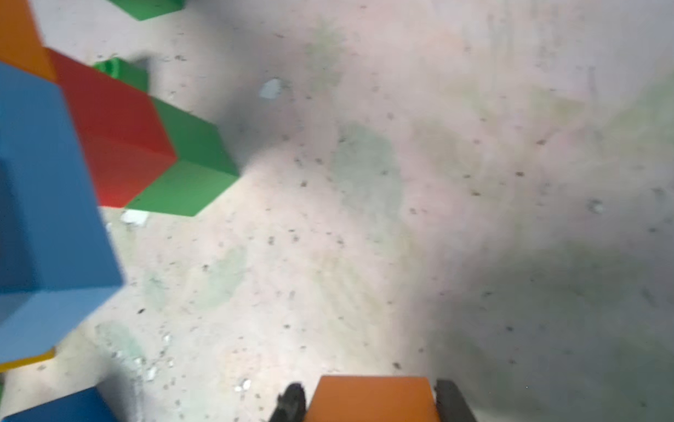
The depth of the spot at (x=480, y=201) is 5.6 inches.
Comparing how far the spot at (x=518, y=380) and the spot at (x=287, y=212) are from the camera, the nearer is the spot at (x=518, y=380).
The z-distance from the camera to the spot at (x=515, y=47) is 5.6 inches.
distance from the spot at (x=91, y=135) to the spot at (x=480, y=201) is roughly 5.3 inches
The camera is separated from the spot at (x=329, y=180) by 6.5 inches.
